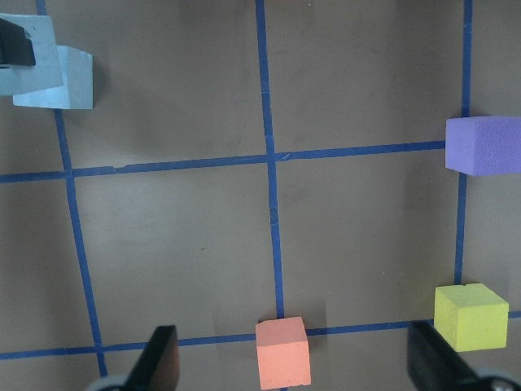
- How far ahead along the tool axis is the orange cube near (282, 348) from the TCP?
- 26.8 centimeters.
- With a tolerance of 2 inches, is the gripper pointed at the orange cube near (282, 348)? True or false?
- False.
